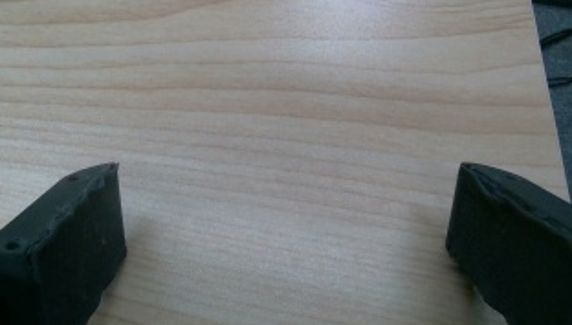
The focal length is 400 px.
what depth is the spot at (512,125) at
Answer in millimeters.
125 mm
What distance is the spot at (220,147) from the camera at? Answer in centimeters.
11.4 cm
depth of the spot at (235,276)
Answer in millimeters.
98 mm
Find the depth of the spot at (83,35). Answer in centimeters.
13.0 cm
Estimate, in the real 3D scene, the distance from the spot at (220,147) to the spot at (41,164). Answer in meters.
0.051 m
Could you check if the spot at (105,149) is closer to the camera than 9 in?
Yep
